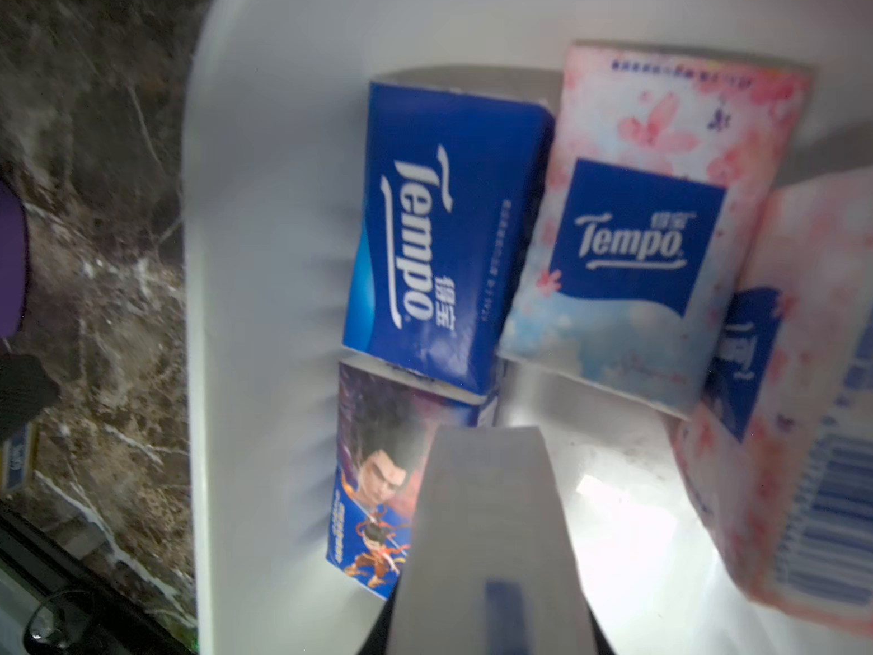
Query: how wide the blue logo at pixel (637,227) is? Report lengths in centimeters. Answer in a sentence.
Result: The blue logo at pixel (637,227) is roughly 3.3 cm across.
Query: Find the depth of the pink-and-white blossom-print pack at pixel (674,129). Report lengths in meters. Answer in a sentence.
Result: The camera is separated from the pink-and-white blossom-print pack at pixel (674,129) by 0.083 m.
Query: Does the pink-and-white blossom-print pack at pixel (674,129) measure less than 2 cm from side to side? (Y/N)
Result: N
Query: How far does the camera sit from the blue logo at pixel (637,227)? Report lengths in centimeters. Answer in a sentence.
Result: The distance from the camera to the blue logo at pixel (637,227) is 8.9 cm.
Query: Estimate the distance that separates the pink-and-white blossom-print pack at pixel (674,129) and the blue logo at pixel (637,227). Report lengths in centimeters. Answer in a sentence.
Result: The real-world distance between the pink-and-white blossom-print pack at pixel (674,129) and the blue logo at pixel (637,227) is approximately 2.1 cm.
